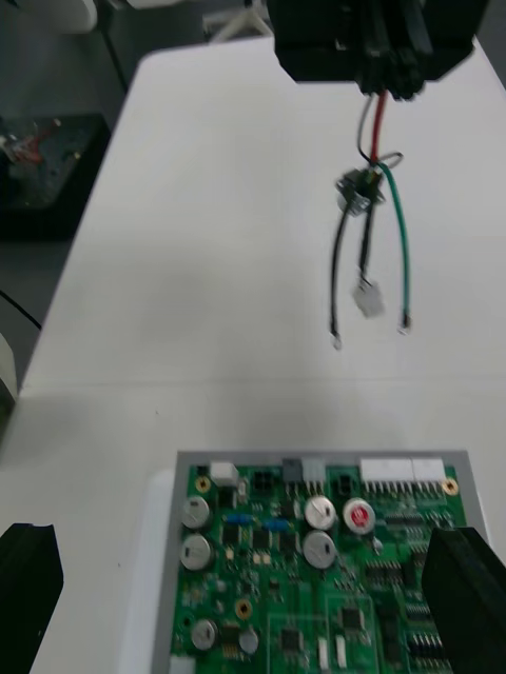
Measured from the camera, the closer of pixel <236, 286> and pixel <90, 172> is pixel <236, 286>.
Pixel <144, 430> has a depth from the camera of 46.6 cm.
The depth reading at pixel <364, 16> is 23.4 cm.
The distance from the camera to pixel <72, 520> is 42.2 cm.
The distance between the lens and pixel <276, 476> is 27.0 cm.
